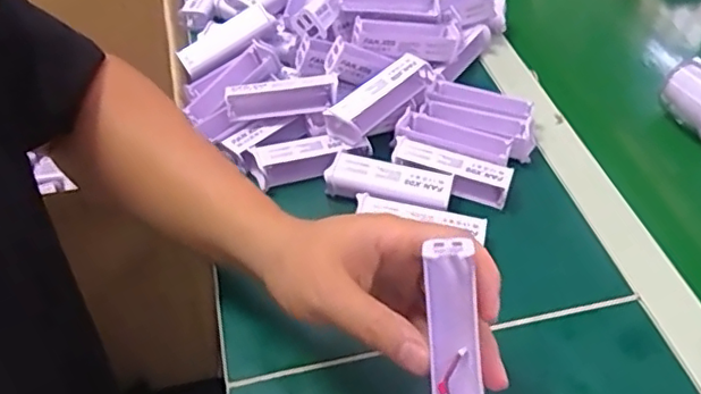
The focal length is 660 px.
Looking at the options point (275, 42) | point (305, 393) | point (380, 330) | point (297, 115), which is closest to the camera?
point (380, 330)

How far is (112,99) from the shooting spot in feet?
1.56

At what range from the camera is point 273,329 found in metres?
0.48

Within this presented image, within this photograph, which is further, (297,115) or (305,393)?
(297,115)

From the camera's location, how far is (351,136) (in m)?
0.56

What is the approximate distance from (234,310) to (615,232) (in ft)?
1.01

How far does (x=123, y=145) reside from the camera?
1.510 feet

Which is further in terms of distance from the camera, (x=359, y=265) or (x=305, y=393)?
(x=305, y=393)

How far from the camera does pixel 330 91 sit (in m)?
0.58

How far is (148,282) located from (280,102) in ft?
0.66

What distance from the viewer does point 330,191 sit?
545mm

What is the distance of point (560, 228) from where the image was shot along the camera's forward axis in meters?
0.54

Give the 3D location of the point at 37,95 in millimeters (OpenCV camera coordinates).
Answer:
(-197, -64, 410)

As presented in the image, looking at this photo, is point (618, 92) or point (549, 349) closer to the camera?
point (549, 349)

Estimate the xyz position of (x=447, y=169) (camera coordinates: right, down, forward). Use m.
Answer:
(0.080, -0.023, 0.549)

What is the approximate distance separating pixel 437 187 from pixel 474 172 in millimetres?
36

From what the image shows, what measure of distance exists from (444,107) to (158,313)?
31.8 centimetres

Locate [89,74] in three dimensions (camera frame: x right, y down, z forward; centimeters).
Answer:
(-19.0, -8.9, 47.4)

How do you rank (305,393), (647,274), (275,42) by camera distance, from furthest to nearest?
(275,42)
(647,274)
(305,393)

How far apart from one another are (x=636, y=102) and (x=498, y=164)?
76.58 inches

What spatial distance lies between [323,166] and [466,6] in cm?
26.4

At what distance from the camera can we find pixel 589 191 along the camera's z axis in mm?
567

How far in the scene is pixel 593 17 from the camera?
2.30 meters
